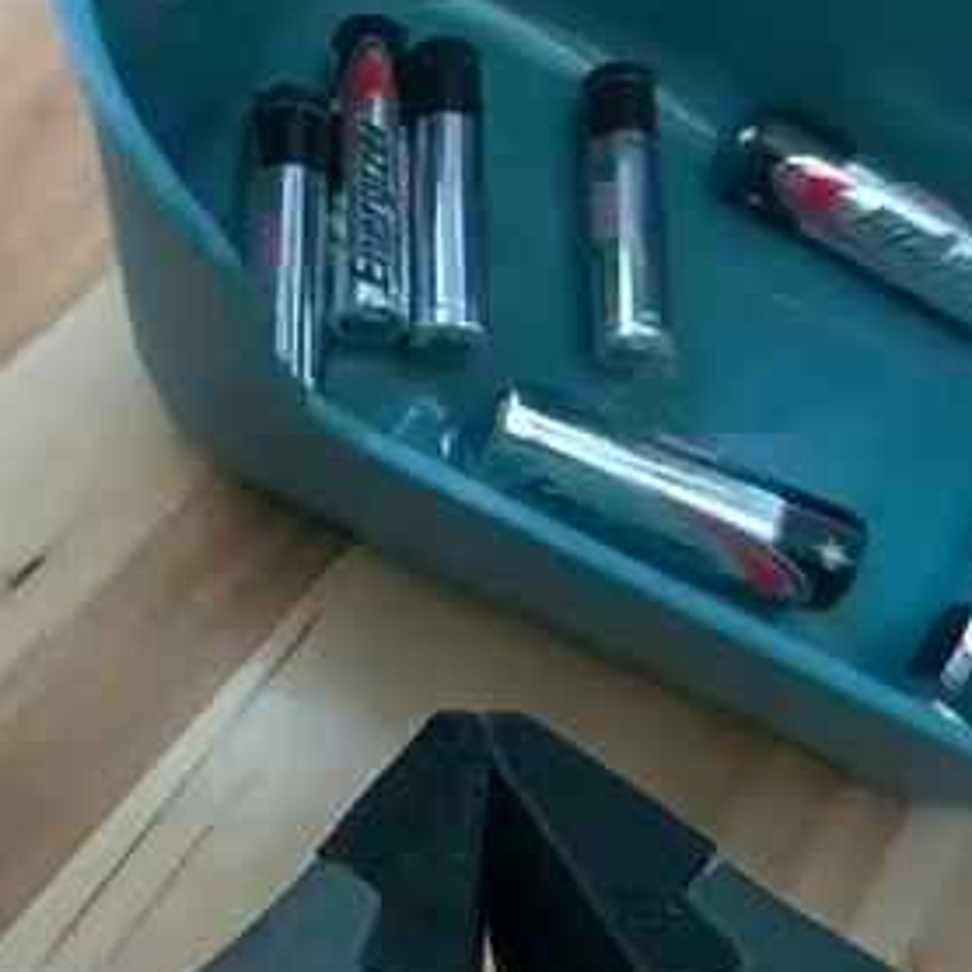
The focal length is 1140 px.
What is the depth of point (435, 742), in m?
0.097
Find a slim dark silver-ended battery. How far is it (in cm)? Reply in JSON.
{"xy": [438, 64], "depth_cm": 14.8}
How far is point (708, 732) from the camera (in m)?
0.147
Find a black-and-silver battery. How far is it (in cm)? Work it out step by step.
Location: (697, 512)
Opposite edges: (483, 429), (856, 580)
Span in the image = √((856 - 483)² + (580 - 429)²) = 402 px
Physical span ≈ 5.1 cm
Distance from the camera = focal length × physical span / span in the image = 1140 × 5.1 / 402 = 14.5 cm
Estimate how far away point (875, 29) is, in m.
0.152
